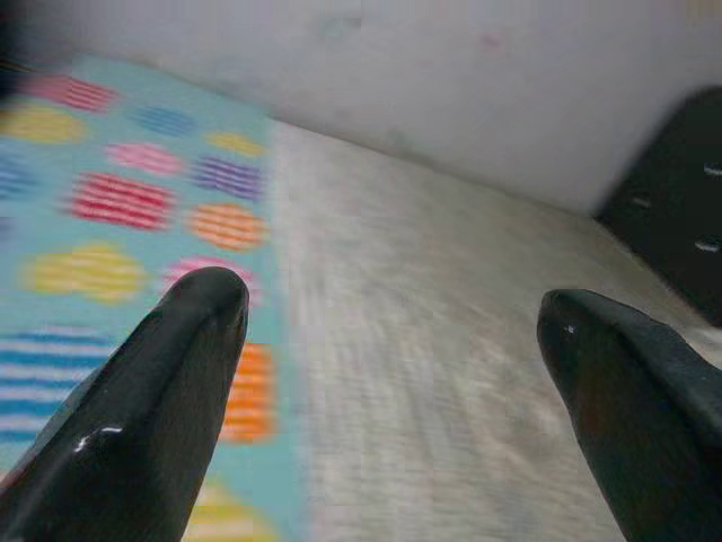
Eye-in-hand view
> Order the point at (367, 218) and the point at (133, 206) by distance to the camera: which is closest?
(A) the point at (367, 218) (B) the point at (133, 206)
(B)
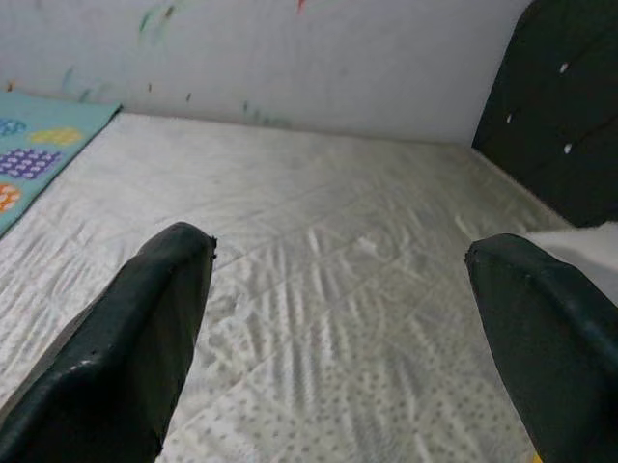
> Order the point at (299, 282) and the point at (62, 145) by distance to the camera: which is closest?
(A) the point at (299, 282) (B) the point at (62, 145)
(A)
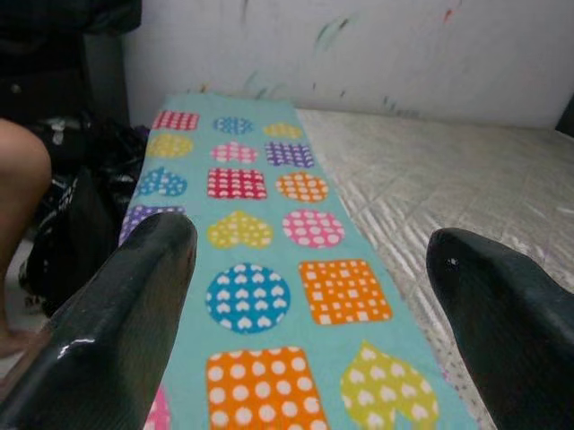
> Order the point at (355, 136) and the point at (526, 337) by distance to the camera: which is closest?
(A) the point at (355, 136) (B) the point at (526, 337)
(B)
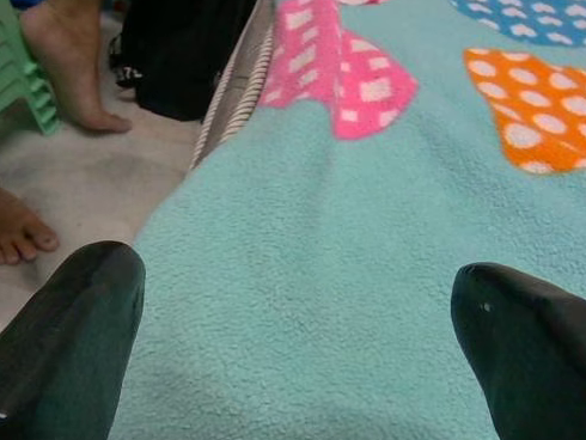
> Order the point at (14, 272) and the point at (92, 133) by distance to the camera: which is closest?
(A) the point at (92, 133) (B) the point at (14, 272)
(B)
